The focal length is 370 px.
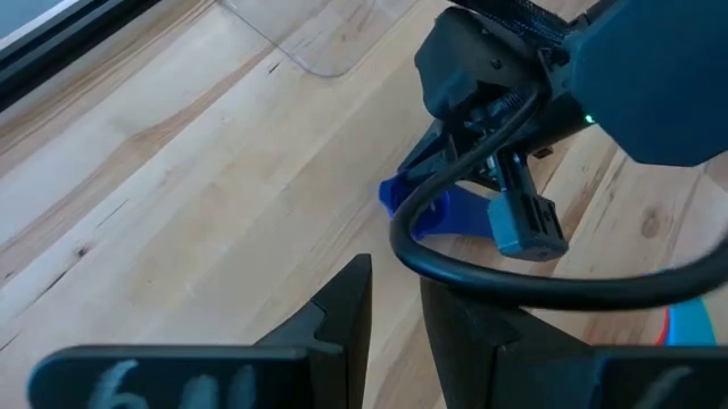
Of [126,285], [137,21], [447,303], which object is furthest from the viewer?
[137,21]

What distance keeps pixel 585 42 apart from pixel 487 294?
0.10m

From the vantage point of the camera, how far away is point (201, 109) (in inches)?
11.46

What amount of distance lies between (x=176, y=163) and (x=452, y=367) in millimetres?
264

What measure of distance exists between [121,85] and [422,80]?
239 mm

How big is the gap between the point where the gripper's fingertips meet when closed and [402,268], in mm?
187

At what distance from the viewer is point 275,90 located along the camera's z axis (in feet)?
1.01

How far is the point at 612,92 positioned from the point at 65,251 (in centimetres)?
32.0

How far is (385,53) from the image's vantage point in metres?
0.34

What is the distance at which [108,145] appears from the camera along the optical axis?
269 millimetres

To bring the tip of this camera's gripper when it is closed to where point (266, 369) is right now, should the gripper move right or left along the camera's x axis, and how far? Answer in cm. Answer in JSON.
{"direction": "left", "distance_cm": 2.0}

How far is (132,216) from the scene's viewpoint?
261mm

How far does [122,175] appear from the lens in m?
0.27

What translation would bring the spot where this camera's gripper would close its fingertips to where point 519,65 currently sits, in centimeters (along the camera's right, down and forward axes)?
(6.6, -9.0, 7.2)

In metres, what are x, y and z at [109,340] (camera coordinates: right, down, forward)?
(-0.168, 0.087, 0.239)

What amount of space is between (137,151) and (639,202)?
0.45 meters

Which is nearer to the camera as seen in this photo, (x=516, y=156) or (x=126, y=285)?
(x=516, y=156)

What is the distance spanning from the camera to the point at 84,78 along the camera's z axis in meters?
0.28

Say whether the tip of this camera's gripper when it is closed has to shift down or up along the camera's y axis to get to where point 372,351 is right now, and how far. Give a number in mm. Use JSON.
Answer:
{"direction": "down", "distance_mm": 88}

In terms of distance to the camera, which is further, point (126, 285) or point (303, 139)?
point (303, 139)

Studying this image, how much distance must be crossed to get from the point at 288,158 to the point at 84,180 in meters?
0.14

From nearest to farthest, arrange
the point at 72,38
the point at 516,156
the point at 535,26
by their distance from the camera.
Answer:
the point at 535,26 → the point at 516,156 → the point at 72,38

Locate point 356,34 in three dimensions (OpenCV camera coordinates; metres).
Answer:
(-0.009, -0.161, 0.341)

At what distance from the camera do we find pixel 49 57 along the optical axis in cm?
26.7

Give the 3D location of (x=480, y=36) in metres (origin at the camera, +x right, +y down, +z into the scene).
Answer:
(0.056, -0.084, 0.179)

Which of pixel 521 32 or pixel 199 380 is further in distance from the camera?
pixel 521 32

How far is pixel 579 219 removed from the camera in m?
0.34
